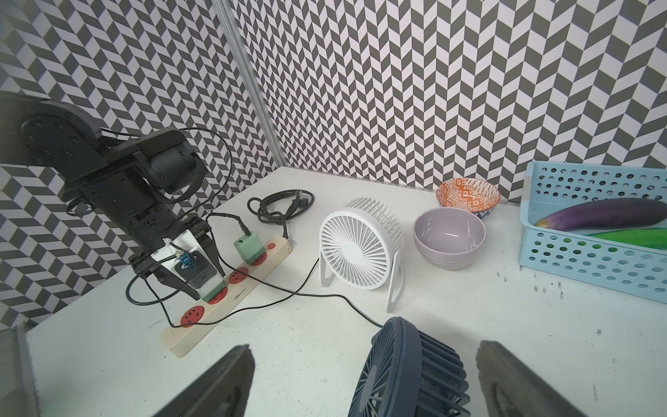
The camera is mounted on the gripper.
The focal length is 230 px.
Operator: Distance of the dark blue desk fan at pixel (408, 371) relative to the cream power strip at pixel (230, 289)? Reply in plain English.
Robot: The actual distance between the cream power strip at pixel (230, 289) and the dark blue desk fan at pixel (408, 371) is close to 355 mm.
Operator: Looking at this photo, is the cream power strip at pixel (230, 289) or point (215, 197) farther from where the picture was taken? Reply in plain English.
Robot: Seen from the camera, of the cream power strip at pixel (230, 289) and point (215, 197) the further one is point (215, 197).
Operator: whats closer to the camera the dark blue desk fan at pixel (408, 371) or point (498, 397)
Reply in plain English.
Robot: Comparing the dark blue desk fan at pixel (408, 371) with point (498, 397), the nearer to the camera is point (498, 397).
Operator: Let me know the depth of point (472, 381). Reply in plain English.
Robot: Point (472, 381) lies at roughly 275 mm from the camera.
Operator: From this vantage point, how far off is point (418, 167)? Reply in plain English.
Robot: Point (418, 167) is at a depth of 589 mm.
Operator: What's the z-distance of point (320, 232) from the camera? Reply in plain English.
Robot: In this image, the depth of point (320, 232) is roughly 355 mm.
Operator: distance camera point (278, 96)
Reply in plain English.
Robot: Point (278, 96) lies at roughly 718 mm from the camera.
Operator: Length of the straight line joining point (215, 197) and point (498, 397)? Reply in plain English.
Robot: The actual distance between point (215, 197) and point (498, 397) is close to 844 mm.
